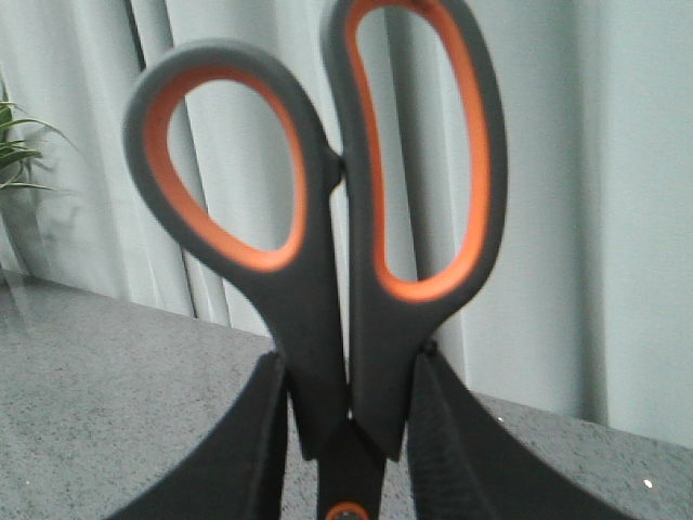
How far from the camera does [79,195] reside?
767 millimetres

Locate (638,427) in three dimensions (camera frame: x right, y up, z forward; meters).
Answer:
(0.216, -0.134, 0.401)

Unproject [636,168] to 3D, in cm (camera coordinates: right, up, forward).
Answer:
(18.9, 5.3, 35.4)

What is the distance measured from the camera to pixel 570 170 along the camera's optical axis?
15.86 inches

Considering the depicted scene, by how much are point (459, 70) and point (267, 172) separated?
0.44m

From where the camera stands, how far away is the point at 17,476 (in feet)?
1.34

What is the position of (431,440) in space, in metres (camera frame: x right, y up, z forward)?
(0.013, -0.031, 0.086)

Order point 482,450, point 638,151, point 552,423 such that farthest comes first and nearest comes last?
1. point 552,423
2. point 638,151
3. point 482,450

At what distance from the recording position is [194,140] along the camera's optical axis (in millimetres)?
563

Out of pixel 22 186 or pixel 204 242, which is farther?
pixel 22 186

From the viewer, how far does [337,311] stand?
0.11m

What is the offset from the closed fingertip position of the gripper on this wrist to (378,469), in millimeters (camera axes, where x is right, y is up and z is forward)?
(5, -17, 0)

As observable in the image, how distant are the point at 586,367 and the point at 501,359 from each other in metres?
0.07

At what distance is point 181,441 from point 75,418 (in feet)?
0.40

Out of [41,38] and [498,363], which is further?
[41,38]

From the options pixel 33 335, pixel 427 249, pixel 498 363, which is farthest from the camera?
pixel 33 335

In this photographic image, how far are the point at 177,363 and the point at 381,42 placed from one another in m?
0.39

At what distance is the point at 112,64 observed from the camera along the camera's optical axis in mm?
620

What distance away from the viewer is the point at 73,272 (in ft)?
2.80

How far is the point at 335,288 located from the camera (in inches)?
4.36

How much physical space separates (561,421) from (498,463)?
38.5cm

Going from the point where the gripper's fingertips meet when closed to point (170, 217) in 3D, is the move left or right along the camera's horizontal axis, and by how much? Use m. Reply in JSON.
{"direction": "left", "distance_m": 0.036}

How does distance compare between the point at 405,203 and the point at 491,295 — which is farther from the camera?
the point at 405,203

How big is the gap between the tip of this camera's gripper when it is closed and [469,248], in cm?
4.5

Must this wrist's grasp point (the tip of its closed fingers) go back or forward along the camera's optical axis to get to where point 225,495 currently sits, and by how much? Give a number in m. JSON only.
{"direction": "back", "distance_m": 0.052}

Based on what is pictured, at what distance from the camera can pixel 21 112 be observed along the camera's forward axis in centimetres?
77.1
